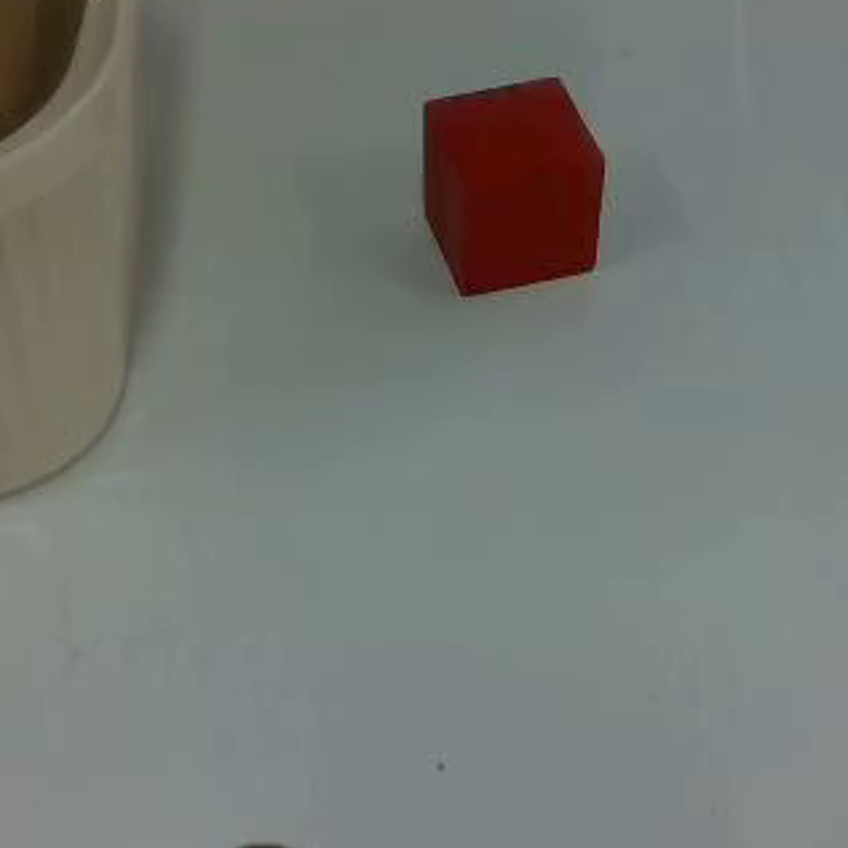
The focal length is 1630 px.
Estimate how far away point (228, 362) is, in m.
0.539
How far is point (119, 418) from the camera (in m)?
0.523
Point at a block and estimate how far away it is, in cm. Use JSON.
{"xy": [512, 183], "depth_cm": 52.5}
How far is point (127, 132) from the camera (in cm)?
49.4
